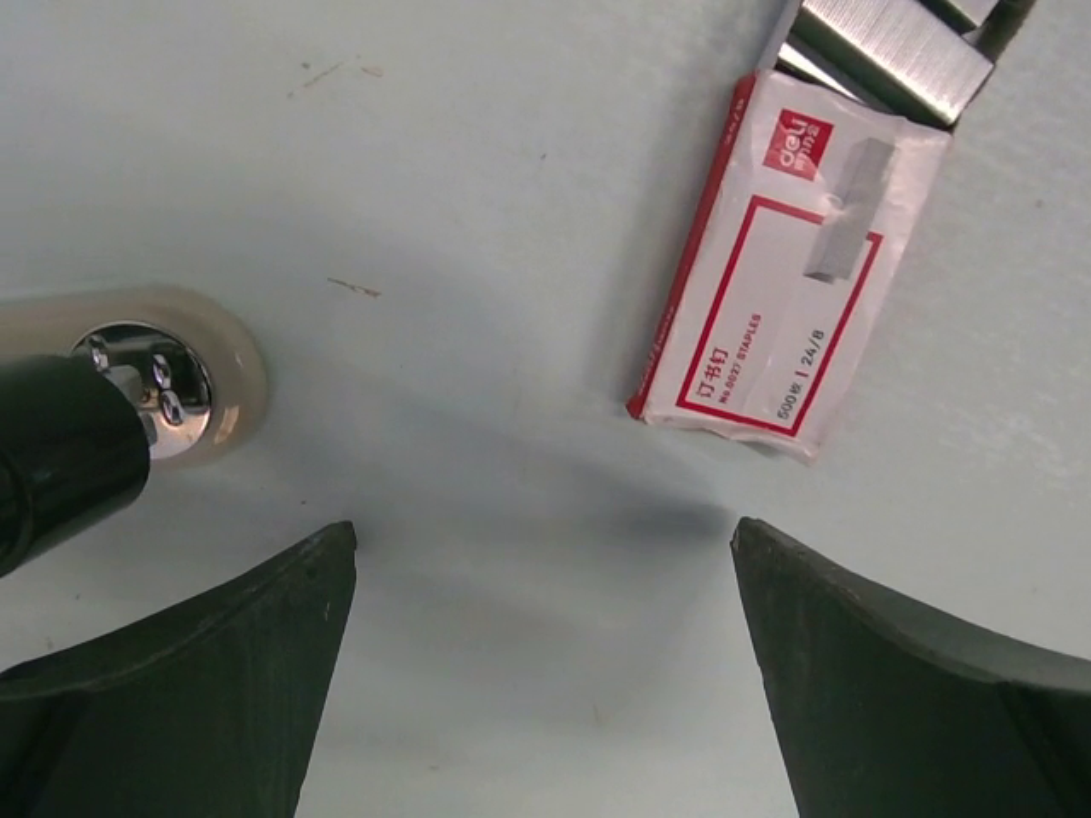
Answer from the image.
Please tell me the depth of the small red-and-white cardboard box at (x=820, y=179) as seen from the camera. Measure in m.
Approx. 0.12 m.

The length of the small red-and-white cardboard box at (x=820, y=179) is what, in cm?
Approx. 7 cm.

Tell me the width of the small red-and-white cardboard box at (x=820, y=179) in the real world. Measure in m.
Approx. 0.04 m.

